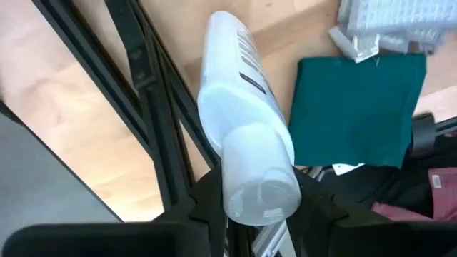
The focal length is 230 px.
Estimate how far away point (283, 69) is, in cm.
24.4
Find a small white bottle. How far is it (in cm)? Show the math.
Position in the image: (239, 107)
Edge pixels: (204, 129), (279, 109)
Apparent size = √((279 - 204)² + (129 - 109)²) = 78 px
Actual size ≈ 3.6 cm
Depth = focal length · actual size / apparent size = 230 · 3.6 / 78 = 10.6 cm
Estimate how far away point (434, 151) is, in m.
0.299
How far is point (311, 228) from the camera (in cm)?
7.1
